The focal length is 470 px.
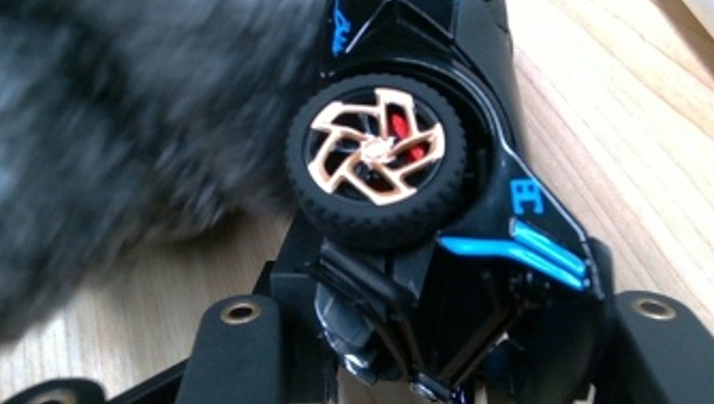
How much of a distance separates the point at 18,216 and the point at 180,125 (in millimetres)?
30

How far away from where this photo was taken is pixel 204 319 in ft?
0.220

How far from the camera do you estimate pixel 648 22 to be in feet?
0.499

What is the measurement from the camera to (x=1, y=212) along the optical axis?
7.6cm

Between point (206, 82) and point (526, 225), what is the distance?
0.177ft

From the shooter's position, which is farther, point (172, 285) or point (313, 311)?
point (172, 285)

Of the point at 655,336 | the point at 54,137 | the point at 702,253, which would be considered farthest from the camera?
the point at 702,253

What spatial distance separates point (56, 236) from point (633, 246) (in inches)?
5.03

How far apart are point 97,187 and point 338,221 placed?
0.161 feet

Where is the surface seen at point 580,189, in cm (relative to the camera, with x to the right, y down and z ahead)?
(6.2, -0.4, 12.5)

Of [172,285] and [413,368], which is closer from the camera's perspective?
[413,368]

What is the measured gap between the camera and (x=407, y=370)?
7.0 cm

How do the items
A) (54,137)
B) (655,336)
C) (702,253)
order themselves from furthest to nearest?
(702,253), (54,137), (655,336)

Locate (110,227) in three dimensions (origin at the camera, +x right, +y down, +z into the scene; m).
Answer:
(-0.046, 0.005, 0.088)

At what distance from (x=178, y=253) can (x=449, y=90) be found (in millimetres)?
84

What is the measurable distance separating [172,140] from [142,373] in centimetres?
6.3

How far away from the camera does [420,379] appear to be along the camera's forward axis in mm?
71

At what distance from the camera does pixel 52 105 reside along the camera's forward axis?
3.15 inches

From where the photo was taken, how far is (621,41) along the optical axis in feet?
0.488

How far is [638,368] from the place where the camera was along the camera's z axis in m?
0.057

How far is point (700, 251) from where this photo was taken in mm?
115

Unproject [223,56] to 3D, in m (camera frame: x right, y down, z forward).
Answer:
(-0.021, -0.023, 0.075)

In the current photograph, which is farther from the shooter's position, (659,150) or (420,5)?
(659,150)
